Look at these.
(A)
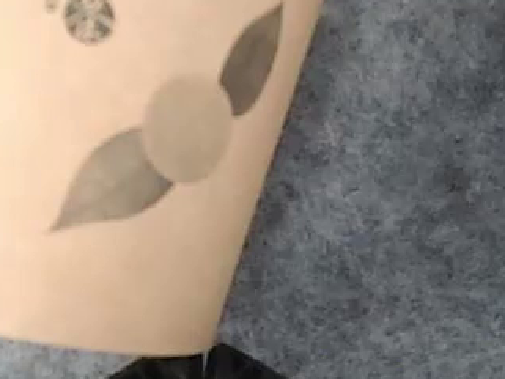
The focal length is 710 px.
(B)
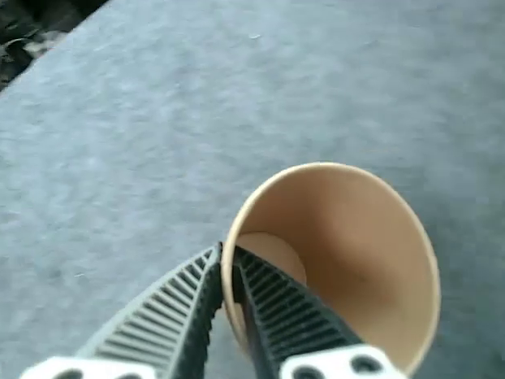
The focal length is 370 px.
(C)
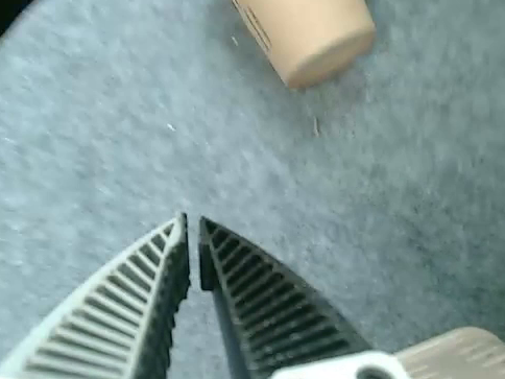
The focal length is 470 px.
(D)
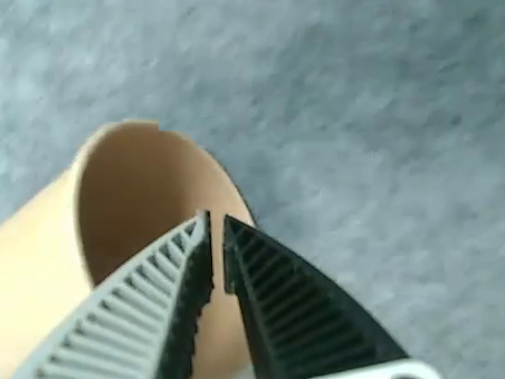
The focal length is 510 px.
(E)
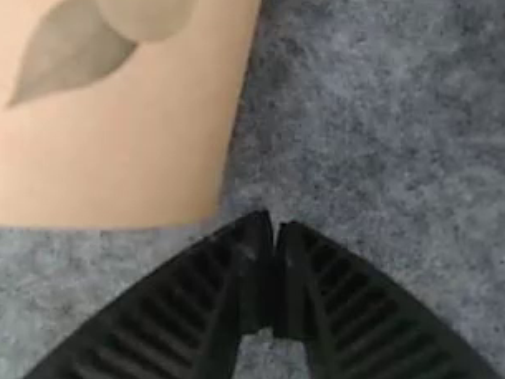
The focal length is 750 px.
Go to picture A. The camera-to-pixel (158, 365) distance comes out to 4.7in.
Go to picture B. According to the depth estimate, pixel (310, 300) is 3.8in from the camera.
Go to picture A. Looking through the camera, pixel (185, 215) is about 3.7in away.
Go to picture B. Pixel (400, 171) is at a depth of 9.2in.
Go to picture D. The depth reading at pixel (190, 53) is 5.8in.
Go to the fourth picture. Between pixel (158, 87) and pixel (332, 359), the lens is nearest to pixel (332, 359).
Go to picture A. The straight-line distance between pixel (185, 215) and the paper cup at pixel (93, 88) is 0.8in.
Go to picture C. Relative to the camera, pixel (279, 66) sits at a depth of 9.3in.
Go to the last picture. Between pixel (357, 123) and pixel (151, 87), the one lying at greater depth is pixel (357, 123).
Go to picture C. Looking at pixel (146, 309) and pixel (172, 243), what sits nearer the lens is pixel (146, 309).
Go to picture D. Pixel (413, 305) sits 6.4in from the camera.
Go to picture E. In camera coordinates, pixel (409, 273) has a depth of 5.5in.
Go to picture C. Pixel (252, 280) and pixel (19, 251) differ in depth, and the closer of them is pixel (252, 280).
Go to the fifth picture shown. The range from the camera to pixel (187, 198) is 4.1in.
